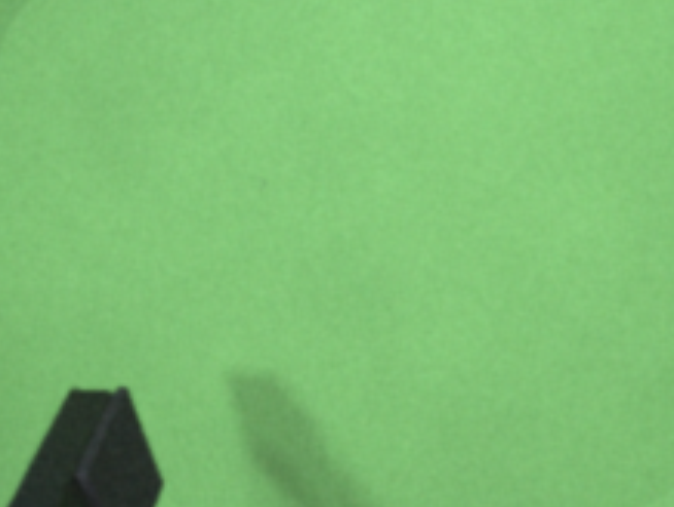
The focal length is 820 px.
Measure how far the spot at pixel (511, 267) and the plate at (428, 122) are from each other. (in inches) 1.1 in
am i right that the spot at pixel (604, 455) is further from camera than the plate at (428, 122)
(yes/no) yes
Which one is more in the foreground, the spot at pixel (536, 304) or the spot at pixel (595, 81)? the spot at pixel (595, 81)
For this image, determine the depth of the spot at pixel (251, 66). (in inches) 4.5 in
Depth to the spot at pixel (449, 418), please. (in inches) 5.7 in
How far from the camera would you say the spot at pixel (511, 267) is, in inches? 5.0 in
